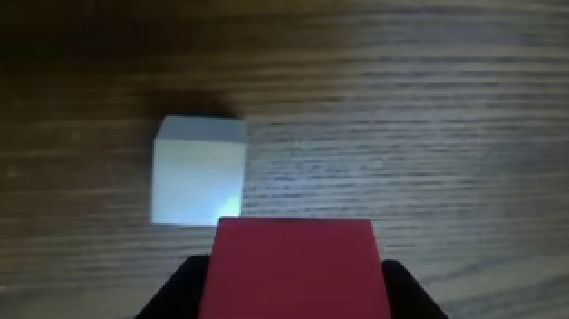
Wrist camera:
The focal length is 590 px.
Checking: how far is the red cube located at <290, 267> from the white cube located at <198, 171>?
(A) 0.093 m (B) 0.056 m
-> (A) 0.093 m
I'm about to grab the white cube located at <198, 171>. How wide is it?
(A) 0.027 m (B) 0.013 m (C) 0.128 m (D) 0.059 m
-> (A) 0.027 m
Ranking the red cube located at <290, 267> and the white cube located at <198, 171> by distance from the camera, which comes out farther?
(A) the red cube (B) the white cube
-> (B) the white cube
